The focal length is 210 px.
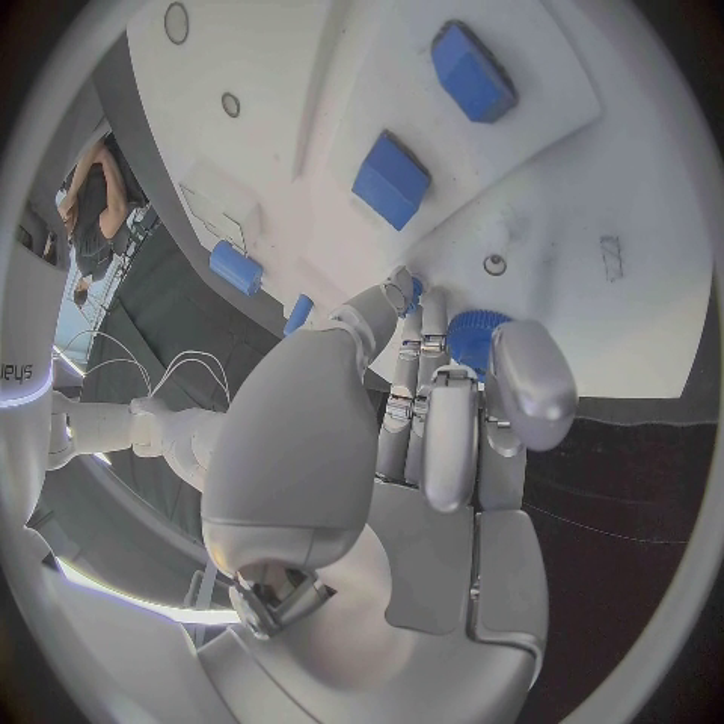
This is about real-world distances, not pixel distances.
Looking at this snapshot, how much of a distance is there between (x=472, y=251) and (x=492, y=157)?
39 mm

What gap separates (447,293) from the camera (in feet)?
0.36

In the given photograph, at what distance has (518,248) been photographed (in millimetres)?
66

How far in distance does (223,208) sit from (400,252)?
0.416 ft

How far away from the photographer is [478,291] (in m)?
0.10

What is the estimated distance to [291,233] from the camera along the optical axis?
134 millimetres

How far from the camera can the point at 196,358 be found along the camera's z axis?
90.3cm

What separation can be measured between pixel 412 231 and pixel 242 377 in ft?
3.71

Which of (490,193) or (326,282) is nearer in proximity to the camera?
(490,193)

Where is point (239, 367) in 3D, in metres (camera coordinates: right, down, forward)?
(-0.685, 0.018, 0.984)

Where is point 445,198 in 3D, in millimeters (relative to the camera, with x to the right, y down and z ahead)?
(29, -48, 62)

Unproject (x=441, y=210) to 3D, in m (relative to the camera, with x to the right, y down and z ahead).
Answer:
(0.028, -0.047, 0.067)

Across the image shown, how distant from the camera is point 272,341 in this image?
1038mm

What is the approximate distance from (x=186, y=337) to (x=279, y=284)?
1154 mm

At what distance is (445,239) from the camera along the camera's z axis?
3.29 inches

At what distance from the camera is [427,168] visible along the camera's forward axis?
0.06 metres

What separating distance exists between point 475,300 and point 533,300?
0.03 metres

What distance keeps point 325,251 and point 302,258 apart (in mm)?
34

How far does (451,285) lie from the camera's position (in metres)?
0.10

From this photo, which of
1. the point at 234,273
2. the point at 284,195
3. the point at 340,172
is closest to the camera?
the point at 340,172

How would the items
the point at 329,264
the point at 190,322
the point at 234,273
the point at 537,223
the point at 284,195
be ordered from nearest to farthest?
the point at 537,223, the point at 284,195, the point at 329,264, the point at 234,273, the point at 190,322

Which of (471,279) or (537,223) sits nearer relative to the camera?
(537,223)
